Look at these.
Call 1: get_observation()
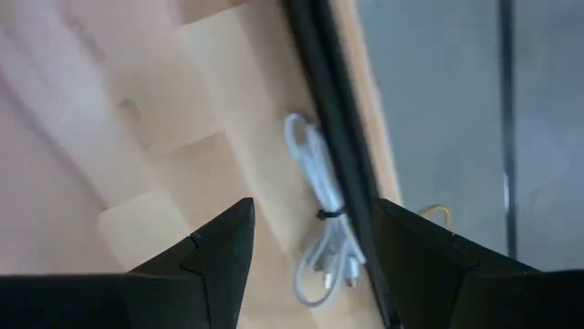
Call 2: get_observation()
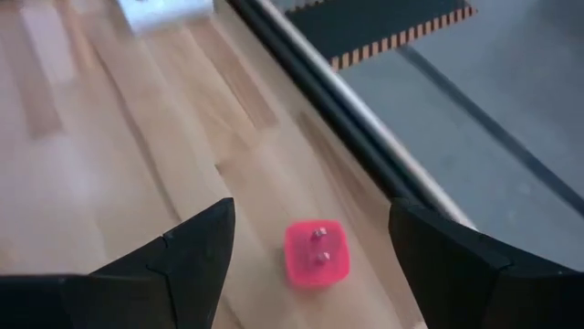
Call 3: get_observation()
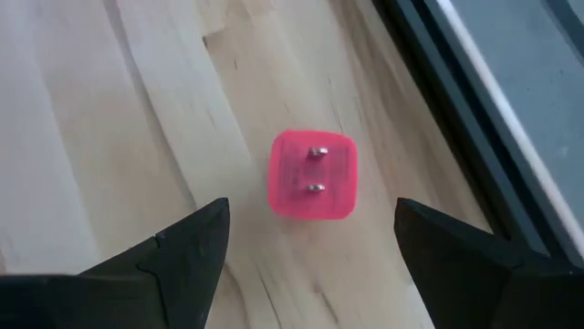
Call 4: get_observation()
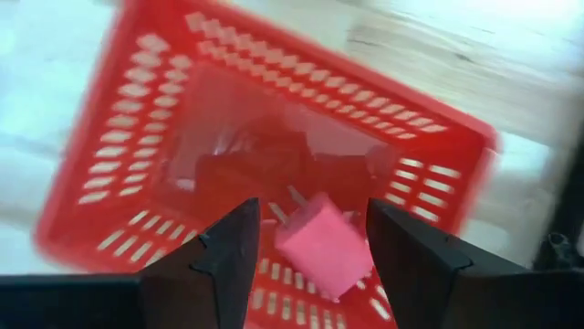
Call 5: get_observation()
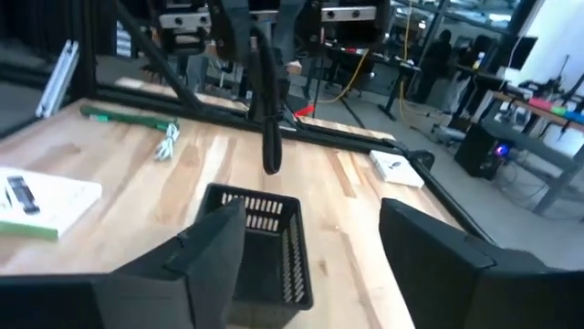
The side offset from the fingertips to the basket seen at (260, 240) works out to 47 millimetres left.
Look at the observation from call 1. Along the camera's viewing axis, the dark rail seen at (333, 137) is 171 millimetres out.
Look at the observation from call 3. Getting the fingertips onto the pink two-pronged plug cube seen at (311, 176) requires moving 3 millimetres left, 11 millimetres up and 8 millimetres forward.
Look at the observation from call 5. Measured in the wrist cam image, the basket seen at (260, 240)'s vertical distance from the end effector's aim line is 160 millimetres down.
